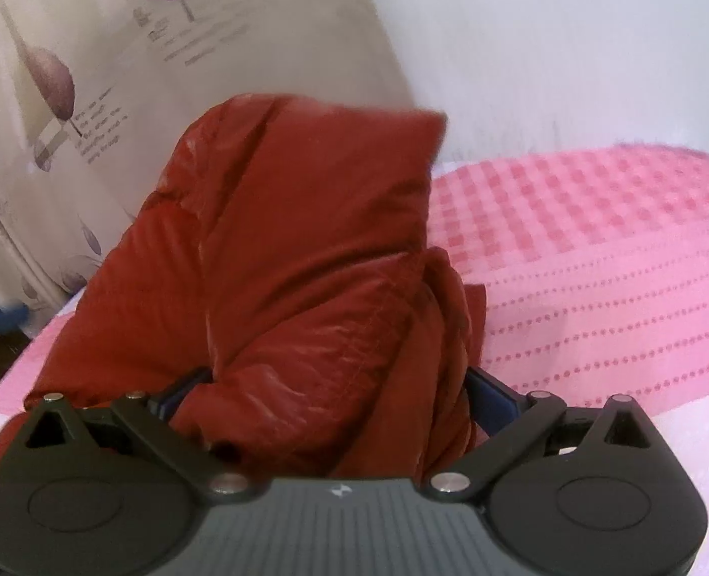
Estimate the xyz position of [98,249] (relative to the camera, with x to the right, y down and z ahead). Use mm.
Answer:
(-542, -82, 668)

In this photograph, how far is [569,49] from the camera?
0.234m

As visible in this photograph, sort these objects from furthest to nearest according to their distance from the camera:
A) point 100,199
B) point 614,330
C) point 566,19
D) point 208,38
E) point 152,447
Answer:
point 100,199 > point 208,38 > point 566,19 > point 614,330 > point 152,447

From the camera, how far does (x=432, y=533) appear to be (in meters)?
0.047

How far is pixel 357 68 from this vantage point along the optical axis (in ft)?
0.951

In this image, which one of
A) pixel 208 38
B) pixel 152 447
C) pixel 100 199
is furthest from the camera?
pixel 100 199

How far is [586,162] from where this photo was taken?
11.30 inches

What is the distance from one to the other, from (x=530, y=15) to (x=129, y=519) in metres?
0.369

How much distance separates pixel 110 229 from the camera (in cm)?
60.5

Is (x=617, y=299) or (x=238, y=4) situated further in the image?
(x=238, y=4)

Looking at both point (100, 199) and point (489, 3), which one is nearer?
point (489, 3)

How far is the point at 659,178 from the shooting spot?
0.237 metres

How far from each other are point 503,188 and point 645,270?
0.159 meters

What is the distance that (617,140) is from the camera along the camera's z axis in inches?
10.48

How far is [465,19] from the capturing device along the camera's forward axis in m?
0.250

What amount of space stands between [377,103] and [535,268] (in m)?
0.201

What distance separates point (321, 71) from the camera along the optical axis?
296 millimetres

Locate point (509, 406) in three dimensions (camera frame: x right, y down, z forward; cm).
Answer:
(4.1, 3.1, 9.1)

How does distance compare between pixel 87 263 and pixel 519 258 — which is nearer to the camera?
pixel 519 258

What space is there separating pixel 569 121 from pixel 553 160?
4.2 cm

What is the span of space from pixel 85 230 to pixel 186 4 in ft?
1.890

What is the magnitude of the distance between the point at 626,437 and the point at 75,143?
0.617 meters

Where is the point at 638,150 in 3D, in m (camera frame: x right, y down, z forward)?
(0.269, -0.129, 0.264)
